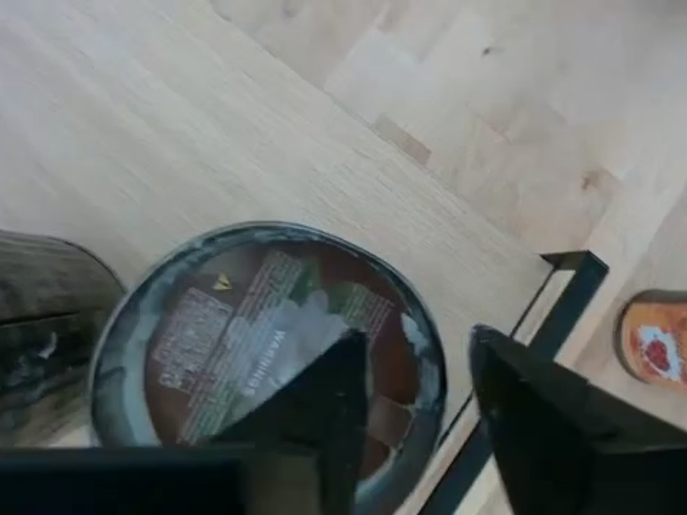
lens-to-surface at <182, 202> distance: 19 cm
the surface at <252, 289> camera range: 10 cm
viewer distance to the surface at <454, 482>: 16 cm
